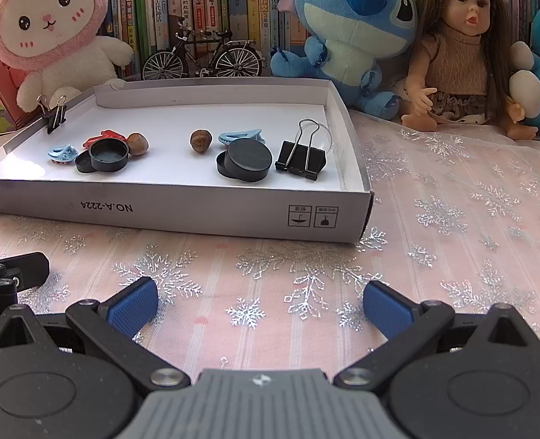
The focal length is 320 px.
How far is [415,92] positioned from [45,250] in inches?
14.31

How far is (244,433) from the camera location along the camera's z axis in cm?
4.3

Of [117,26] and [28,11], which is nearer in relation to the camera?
[28,11]

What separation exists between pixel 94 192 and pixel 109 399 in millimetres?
153

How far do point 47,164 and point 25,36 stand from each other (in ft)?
0.570

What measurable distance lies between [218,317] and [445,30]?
38.6 centimetres

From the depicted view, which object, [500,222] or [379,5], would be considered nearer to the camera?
[500,222]

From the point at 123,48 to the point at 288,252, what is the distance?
15.13 inches

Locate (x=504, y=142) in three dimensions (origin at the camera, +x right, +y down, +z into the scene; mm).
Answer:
(276, -86, 301)

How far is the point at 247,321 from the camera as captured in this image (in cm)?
14.5

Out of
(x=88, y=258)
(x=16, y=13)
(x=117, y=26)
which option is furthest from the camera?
(x=117, y=26)

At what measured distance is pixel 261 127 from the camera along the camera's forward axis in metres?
0.300

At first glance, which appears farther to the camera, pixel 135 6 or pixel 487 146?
pixel 135 6

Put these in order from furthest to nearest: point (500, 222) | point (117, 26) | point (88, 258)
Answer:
point (117, 26) → point (500, 222) → point (88, 258)

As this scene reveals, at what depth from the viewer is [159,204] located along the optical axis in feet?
0.570

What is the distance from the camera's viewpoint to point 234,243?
18.2 centimetres

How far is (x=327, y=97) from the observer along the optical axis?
1.103 feet

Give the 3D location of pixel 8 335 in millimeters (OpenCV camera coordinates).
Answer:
(-71, 33, 63)

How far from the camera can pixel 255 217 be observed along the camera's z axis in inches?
6.88

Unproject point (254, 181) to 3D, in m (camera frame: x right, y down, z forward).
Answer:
(-0.011, -0.027, 0.229)

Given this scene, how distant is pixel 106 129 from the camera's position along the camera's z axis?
0.309 meters

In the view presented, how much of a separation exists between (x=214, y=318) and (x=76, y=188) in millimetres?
114

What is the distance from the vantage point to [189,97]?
353 mm
